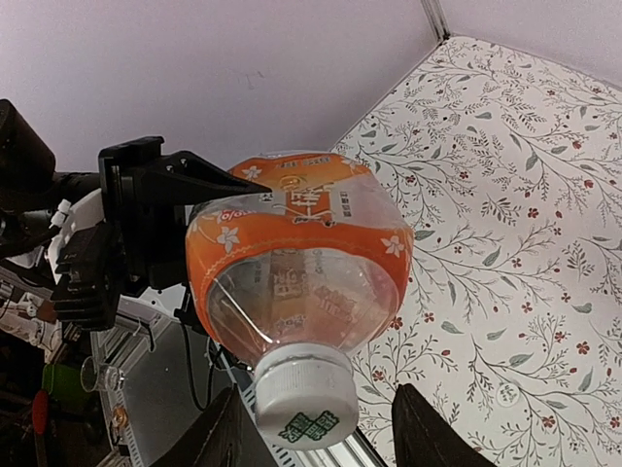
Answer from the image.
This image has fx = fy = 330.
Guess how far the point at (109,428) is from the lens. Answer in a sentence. The camera is separated from the point at (109,428) by 627 millimetres.
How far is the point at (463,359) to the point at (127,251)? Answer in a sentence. The Euclidean distance from the point at (463,359) to the point at (127,251) measures 382 millimetres.
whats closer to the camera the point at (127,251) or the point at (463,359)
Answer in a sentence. Between the point at (127,251) and the point at (463,359), the one more in the foreground is the point at (127,251).
